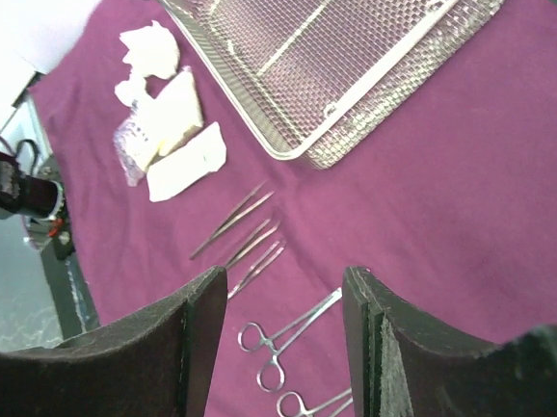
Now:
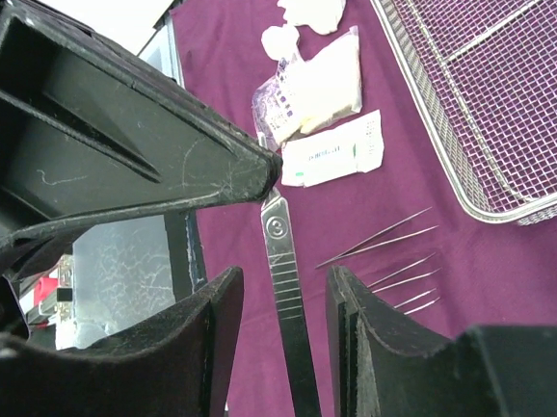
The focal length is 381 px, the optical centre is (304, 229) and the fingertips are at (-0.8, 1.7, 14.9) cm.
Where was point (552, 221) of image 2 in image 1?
[343, 161]
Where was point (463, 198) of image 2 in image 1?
[271, 150]
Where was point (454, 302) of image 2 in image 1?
[296, 242]
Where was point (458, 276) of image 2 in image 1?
[294, 221]
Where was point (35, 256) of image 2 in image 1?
out of view
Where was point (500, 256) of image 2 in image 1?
[318, 196]
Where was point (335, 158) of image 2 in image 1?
[190, 167]
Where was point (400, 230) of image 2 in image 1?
[248, 204]
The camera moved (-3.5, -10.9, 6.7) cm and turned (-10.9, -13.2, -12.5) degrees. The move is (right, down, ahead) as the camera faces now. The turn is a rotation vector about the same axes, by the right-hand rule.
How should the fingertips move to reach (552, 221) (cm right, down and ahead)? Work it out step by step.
In image 1: (343, 161)
Lens distortion: small
Corrected for the turn = (343, 161) rotated by (10.9, 13.2, 12.5) degrees = (464, 98)
Disparity in y = 98 - 221 = -123 px
Pixels from centre = 98 - 229 = -131 px
Depth = (focal length · move down - pixels from centre · move ahead) / disparity = (381 · (-10.9) - (-131) · 6.7) / (-123) = (-4152.9 - (-877.7)) / (-123) = -3275.2 / (-123) = 26.6 cm
Right of the camera ≈ 17.6 cm
Down from the camera ≈ -0.6 cm
Offset = (right, down, depth) - fingertips = (17.6, -0.6, 26.6) - (-0.8, 1.7, 14.9) = (18.4, -2.3, 11.7) cm
Between the fingers? no
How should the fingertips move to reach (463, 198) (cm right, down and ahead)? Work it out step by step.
In image 1: (271, 150)
Lens distortion: small
Corrected for the turn = (271, 150) rotated by (10.9, 13.2, 12.5) degrees = (387, 73)
Disparity in y = 73 - 198 = -125 px
Pixels from centre = 73 - 229 = -156 px
Depth = (focal length · move down - pixels from centre · move ahead) / disparity = (381 · (-10.9) - (-156) · 6.7) / (-125) = (-4152.9 - (-1045.2)) / (-125) = -3107.7 / (-125) = 24.9 cm
Right of the camera = (x - centre x) · depth / focal length = (463 - 304) · 24.9 / 381 = 10.4 cm
Down from the camera = (y - centre y) · depth / focal length = (198 - 229) · 24.9 / 381 = -2.0 cm
Offset = (right, down, depth) - fingertips = (10.4, -2.0, 24.9) - (-0.8, 1.7, 14.9) = (11.2, -3.7, 10.0) cm
Between the fingers? no
